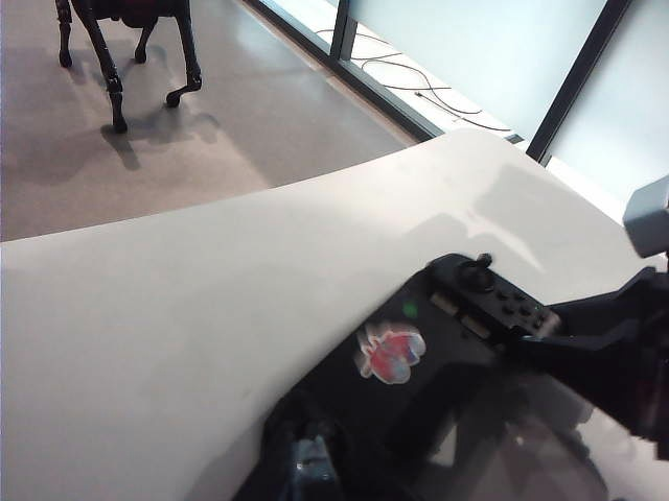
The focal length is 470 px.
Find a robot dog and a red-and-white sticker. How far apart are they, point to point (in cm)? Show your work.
Robot dog: pixel (139, 19), depth ≈ 140.1 cm
Red-and-white sticker: pixel (389, 351), depth ≈ 31.3 cm
Difference in the image plane ≈ 97.9 cm
Depth difference = 140.1 − 31.3 = 108.8 cm
Distance = √(difference in the image plane² + depth difference²) = √(97.9² + 108.8²) = 146.4 cm
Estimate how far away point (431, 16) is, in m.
1.74
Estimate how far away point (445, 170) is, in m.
0.52
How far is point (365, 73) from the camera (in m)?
2.17
